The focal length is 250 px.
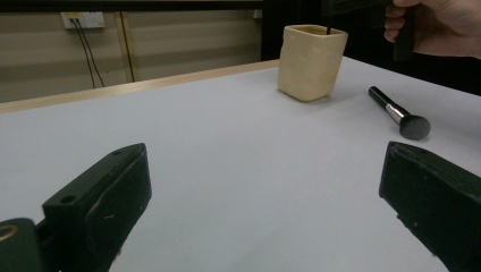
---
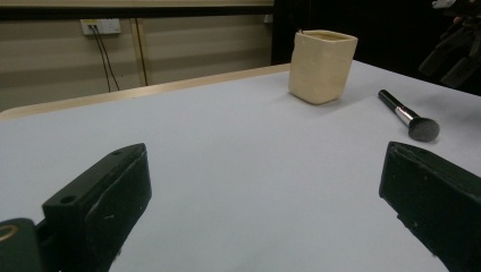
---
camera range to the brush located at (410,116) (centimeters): 37.5
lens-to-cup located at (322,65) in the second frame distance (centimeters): 38.6
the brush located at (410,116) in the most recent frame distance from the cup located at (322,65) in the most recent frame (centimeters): 15.4
